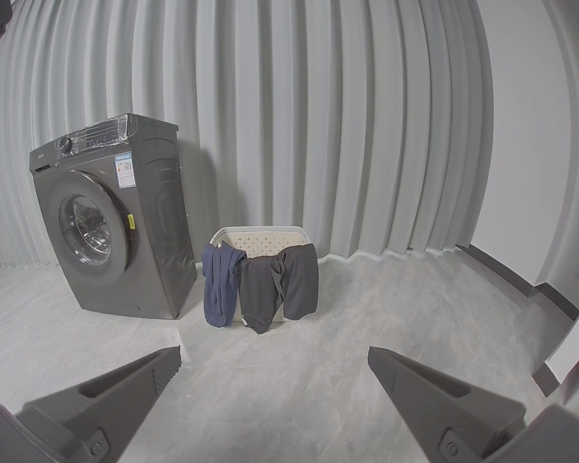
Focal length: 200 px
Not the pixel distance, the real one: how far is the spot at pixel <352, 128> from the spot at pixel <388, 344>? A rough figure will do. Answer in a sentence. Measured point to point, the spot at pixel <352, 128> and the spot at pixel <388, 344> are 111 centimetres apart.
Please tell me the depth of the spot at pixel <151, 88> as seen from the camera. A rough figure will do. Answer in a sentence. From where the picture was taken, the spot at pixel <151, 88> is about 84 centimetres away.
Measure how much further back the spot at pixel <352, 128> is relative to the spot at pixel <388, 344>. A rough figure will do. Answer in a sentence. The spot at pixel <352, 128> is farther from the camera than the spot at pixel <388, 344> by 39 centimetres.
